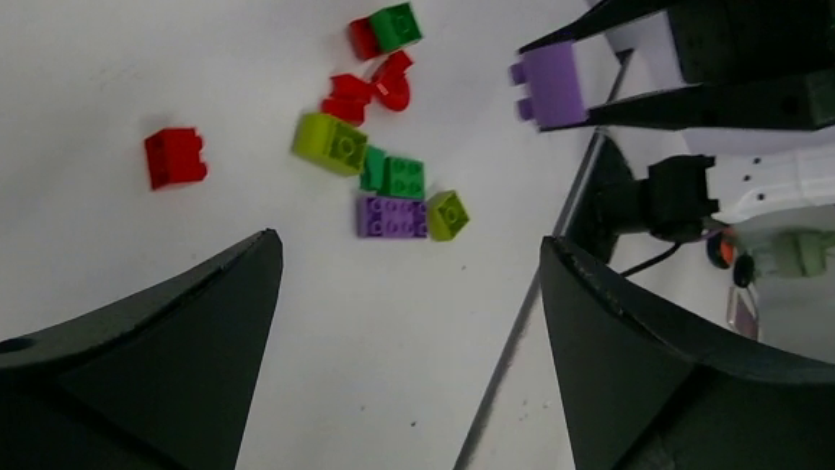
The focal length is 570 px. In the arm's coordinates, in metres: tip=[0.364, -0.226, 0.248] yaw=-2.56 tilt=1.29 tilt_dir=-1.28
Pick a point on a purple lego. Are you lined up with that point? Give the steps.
Purple lego: at (545, 71)
Spot straight below the gripper: (129, 290)
Gap right in the image: about 0.093 m
Gap up in the image: about 0.090 m
Image right, in the arm's axes = (cos(yaw), sin(yaw)) = (cos(-2.56), sin(-2.56)) = (-0.836, -0.549)
Image up, in the arm's axes = (-sin(yaw), cos(yaw)) = (0.549, -0.836)
Move = gap right * image right + gap up * image up = 0.093 * (-0.836, -0.549) + 0.090 * (0.549, -0.836) = (-0.028, -0.126) m
Goal = tip + move = (0.364, -0.226) + (-0.028, -0.126) = (0.336, -0.352) m
Distance to move = sqrt((-0.028)^2 + (-0.126)^2) = 0.129 m
Lined up (within 0.02 m)? 0.129 >= 0.02, so no
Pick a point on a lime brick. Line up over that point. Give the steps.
Lime brick: at (328, 143)
Spot straight below the gripper: (129, 290)
Gap right in the image: about 0.108 m
Gap up in the image: about 0.108 m
Image right, in the arm's axes = (cos(yaw), sin(yaw)) = (cos(-2.56), sin(-2.56)) = (-0.836, -0.549)
Image up, in the arm's axes = (-sin(yaw), cos(yaw)) = (0.549, -0.836)
Move = gap right * image right + gap up * image up = 0.108 * (-0.836, -0.549) + 0.108 * (0.549, -0.836) = (-0.031, -0.150) m
Goal = tip + move = (0.364, -0.226) + (-0.031, -0.150) = (0.333, -0.376) m
Distance to move = sqrt((-0.031)^2 + (-0.150)^2) = 0.153 m
Lined up to begin with (within 0.02 m)? 0.153 >= 0.02, so no
